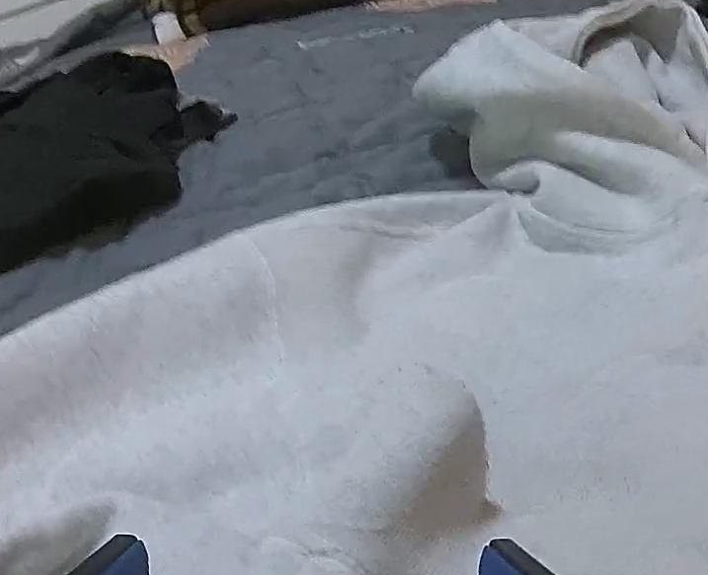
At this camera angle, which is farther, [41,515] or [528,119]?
[528,119]

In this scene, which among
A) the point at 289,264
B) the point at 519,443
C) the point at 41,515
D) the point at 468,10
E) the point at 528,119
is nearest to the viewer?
the point at 41,515

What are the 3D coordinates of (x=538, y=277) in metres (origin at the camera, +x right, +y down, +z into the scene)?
(0.093, -0.006, 0.368)

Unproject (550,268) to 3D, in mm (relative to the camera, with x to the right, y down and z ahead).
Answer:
(101, -11, 373)

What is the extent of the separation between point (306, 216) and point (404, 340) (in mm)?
106

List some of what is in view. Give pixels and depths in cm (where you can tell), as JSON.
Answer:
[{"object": "white hoodie", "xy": [391, 362]}, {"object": "grey bed", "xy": [313, 113], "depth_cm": 71.7}]

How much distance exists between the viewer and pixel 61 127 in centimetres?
57.2

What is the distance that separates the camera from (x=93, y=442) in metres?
0.28

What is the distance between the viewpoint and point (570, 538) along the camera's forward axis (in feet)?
0.70

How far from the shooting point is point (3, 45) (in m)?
1.55

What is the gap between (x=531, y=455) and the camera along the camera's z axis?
252 mm

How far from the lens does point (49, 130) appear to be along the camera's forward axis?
0.56 meters

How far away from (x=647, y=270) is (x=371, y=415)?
0.21 metres

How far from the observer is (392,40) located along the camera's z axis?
0.99 m

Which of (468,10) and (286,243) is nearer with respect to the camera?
(286,243)

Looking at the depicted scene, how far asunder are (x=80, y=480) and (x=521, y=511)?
16.2 cm

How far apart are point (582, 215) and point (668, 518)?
20.5cm

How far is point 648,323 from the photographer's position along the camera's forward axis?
31.6 centimetres
